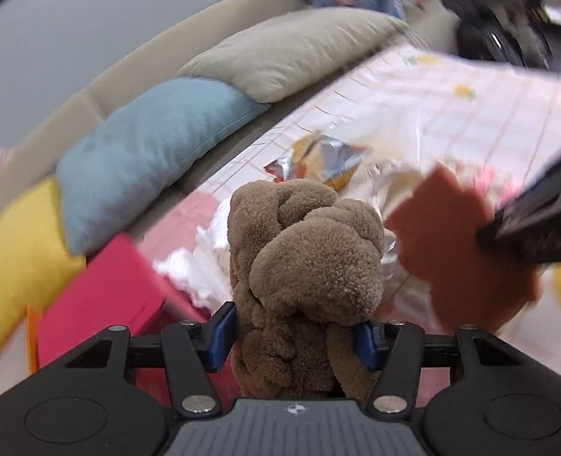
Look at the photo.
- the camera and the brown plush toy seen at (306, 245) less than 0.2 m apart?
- yes
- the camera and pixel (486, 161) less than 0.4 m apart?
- yes
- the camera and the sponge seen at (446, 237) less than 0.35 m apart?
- yes
